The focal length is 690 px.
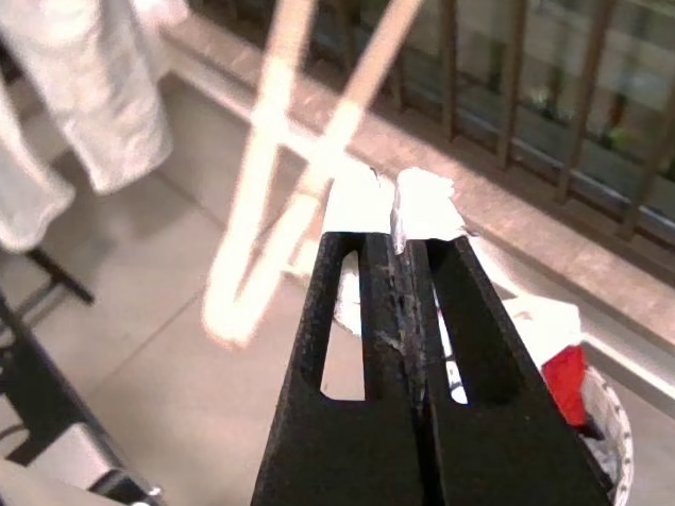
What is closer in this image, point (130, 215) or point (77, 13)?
point (77, 13)

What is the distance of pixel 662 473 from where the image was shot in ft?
4.29

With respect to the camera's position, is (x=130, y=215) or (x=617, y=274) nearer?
(x=617, y=274)

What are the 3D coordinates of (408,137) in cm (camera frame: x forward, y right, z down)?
(144.2, 14.8, -24.2)

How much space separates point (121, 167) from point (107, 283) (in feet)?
1.66

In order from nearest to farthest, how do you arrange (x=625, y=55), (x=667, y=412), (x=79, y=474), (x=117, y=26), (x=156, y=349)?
(x=79, y=474), (x=625, y=55), (x=117, y=26), (x=667, y=412), (x=156, y=349)

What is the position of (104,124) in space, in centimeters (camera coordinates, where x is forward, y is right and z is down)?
(122.7, -42.0, -23.1)

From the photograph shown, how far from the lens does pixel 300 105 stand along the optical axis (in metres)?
1.50

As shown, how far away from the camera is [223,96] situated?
187.9cm

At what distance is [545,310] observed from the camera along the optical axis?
1041mm

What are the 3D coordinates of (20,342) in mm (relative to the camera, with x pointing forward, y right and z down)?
(625, -287, 81)

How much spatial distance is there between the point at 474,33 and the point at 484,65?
64 mm

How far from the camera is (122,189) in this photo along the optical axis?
1.87m

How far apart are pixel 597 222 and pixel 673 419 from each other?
0.43m

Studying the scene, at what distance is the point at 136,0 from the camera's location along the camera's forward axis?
1656 mm

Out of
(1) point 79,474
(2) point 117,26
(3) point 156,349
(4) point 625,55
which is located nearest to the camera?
(1) point 79,474

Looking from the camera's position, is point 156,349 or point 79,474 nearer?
point 79,474

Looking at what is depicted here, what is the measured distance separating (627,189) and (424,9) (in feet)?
1.50

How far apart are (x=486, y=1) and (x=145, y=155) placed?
2.273ft

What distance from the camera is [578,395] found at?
1090 mm

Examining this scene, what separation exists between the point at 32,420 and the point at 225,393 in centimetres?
95.7

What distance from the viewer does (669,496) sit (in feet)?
4.22

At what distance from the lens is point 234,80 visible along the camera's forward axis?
165.6 centimetres
